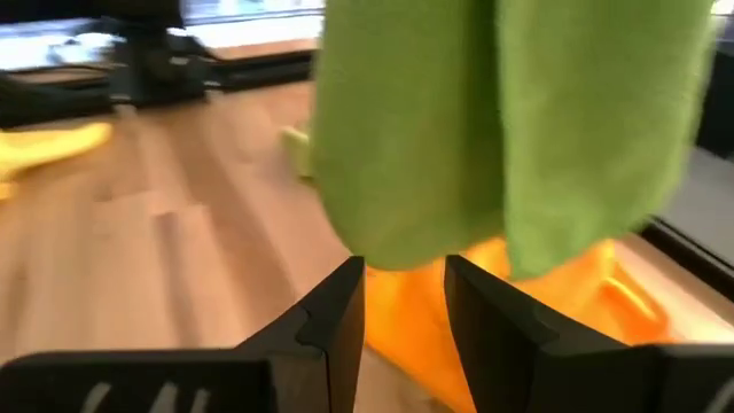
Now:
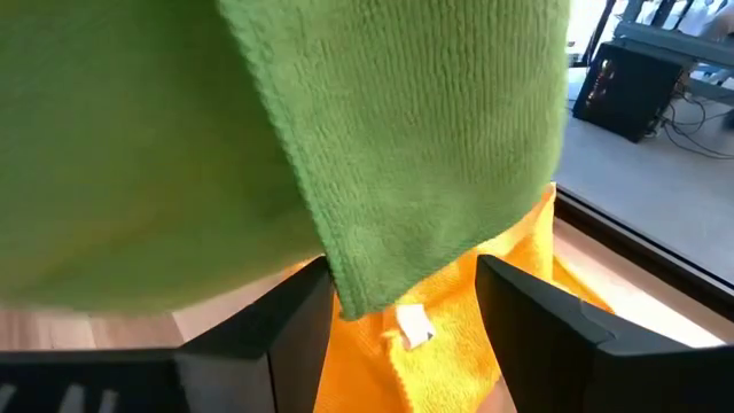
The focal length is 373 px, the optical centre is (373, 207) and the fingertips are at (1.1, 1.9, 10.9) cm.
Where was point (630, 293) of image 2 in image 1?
[687, 302]
